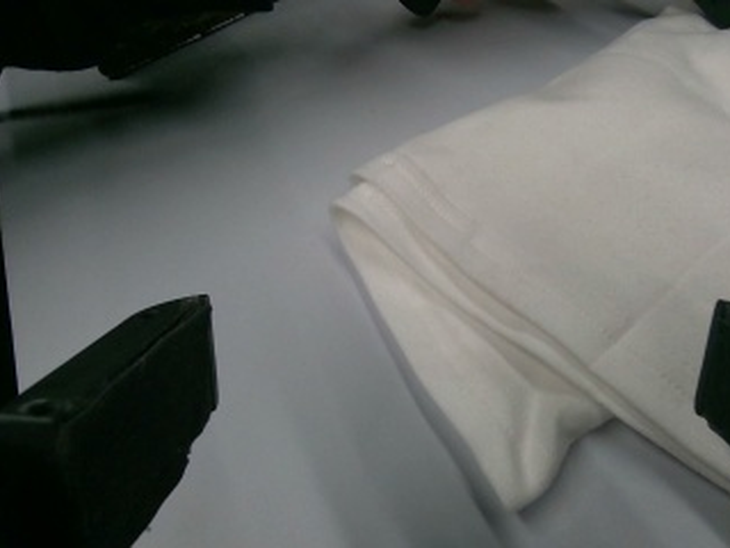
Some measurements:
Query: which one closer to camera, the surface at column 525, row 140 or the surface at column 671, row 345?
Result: surface at column 671, row 345
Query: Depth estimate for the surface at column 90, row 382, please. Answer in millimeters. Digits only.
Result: 65
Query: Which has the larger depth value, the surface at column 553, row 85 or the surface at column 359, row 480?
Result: surface at column 553, row 85
